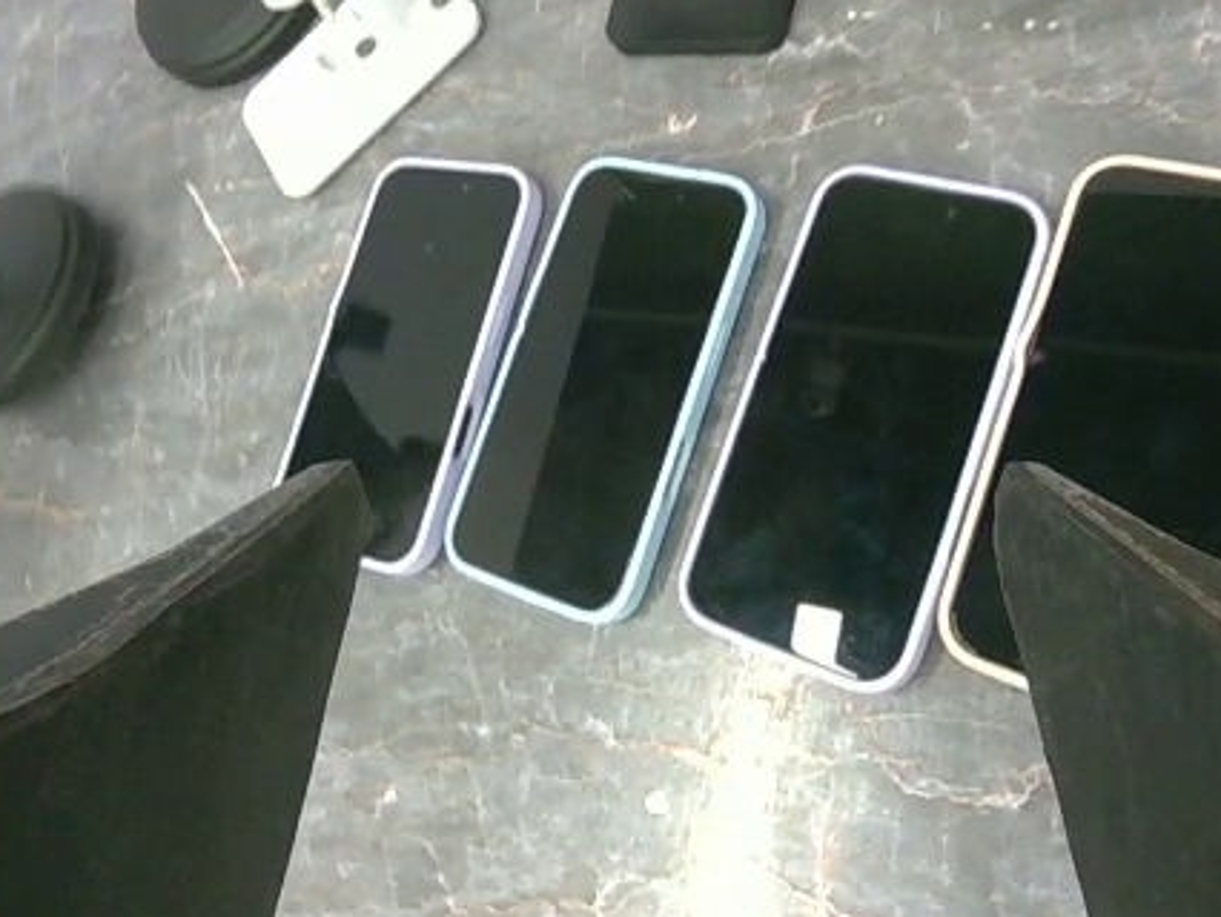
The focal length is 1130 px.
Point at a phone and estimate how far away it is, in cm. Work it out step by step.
Pixel: (832, 511)
Opposite edges: (785, 657), (946, 182)
Apparent size = sqrt((946 - 785)^2 + (657 - 182)^2) = 502 px
True size ≈ 14.8 cm
Distance = focal length * true size / apparent size = 1130 * 14.8 / 502 = 33.3 cm
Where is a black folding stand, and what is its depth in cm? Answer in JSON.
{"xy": [210, 32], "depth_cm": 49.6}
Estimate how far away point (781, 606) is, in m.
0.324
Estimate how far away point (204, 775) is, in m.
0.102
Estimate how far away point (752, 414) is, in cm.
34.4
